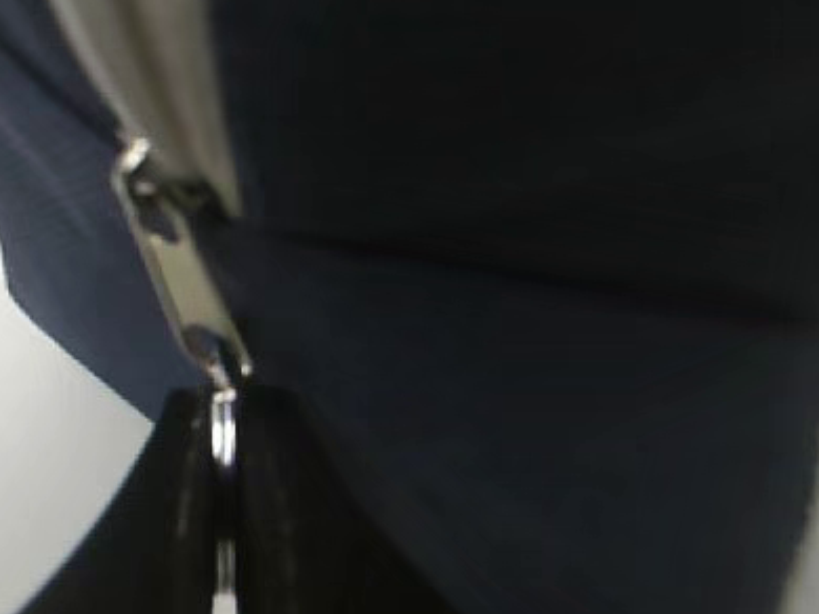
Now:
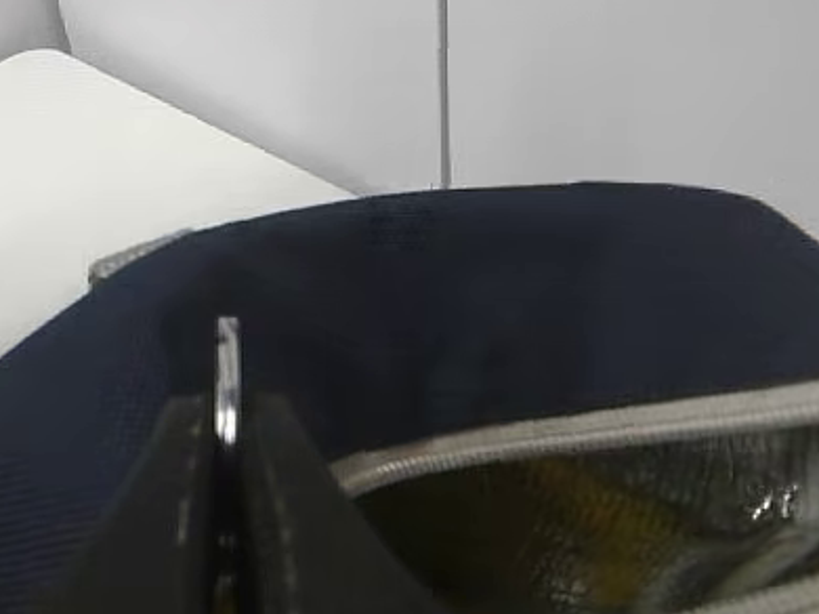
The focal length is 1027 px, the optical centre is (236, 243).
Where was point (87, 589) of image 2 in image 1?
on the gripper
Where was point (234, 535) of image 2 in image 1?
on the gripper
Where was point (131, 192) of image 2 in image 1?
out of view
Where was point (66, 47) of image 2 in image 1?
out of view
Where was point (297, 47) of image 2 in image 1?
out of view
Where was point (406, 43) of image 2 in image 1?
out of view
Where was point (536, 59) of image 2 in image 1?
out of view
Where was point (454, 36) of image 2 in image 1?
out of view
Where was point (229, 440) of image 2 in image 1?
on the gripper
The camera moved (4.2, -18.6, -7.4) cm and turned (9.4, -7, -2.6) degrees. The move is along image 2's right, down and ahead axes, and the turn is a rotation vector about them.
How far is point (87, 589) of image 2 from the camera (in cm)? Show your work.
Same point in image 1: it moves with the camera, so can't triangulate
Depth: about 7.8 cm
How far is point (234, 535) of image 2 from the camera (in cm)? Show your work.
Same point in image 1: it moves with the camera, so can't triangulate
Depth: about 10.0 cm
